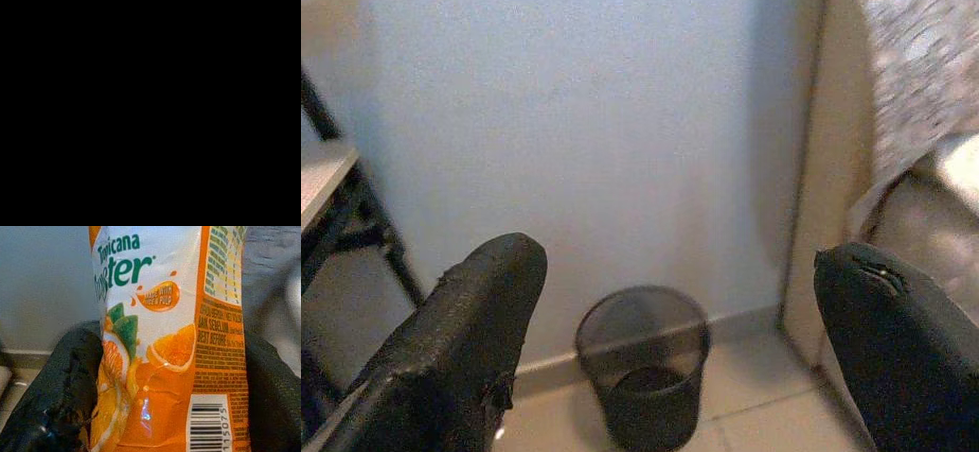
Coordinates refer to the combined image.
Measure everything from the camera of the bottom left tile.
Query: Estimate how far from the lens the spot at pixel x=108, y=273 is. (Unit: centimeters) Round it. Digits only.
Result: 7
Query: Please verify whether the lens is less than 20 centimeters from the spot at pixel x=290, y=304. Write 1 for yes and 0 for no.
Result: 0
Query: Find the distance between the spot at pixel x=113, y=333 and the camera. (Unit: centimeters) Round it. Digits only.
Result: 7
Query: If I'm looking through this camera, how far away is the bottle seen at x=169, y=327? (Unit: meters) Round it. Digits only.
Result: 0.07
